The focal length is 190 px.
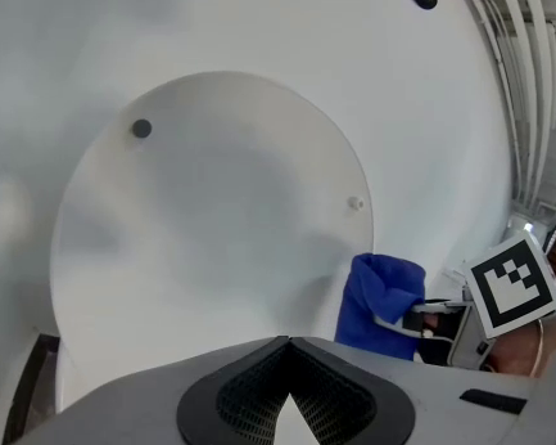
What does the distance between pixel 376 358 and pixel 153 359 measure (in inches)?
9.73

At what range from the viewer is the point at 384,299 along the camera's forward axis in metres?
0.184

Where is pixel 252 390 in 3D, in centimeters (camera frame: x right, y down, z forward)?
(-1.2, 7.1, 6.5)

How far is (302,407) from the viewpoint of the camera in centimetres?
7.8

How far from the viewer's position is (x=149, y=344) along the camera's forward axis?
177 millimetres

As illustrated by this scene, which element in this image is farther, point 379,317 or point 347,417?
point 379,317

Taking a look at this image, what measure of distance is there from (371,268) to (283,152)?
0.170 meters

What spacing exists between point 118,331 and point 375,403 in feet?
0.788

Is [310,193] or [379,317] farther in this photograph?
[310,193]

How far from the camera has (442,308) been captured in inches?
5.19

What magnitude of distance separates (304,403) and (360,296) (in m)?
0.156

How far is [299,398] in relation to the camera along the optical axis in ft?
0.267

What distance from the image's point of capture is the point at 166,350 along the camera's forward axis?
0.189 meters

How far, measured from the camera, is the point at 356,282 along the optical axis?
21.7 centimetres

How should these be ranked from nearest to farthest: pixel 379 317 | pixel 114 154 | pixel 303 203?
pixel 114 154 → pixel 379 317 → pixel 303 203

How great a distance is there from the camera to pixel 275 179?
213mm

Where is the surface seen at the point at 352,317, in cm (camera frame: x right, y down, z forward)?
(9.1, 11.5, 21.1)
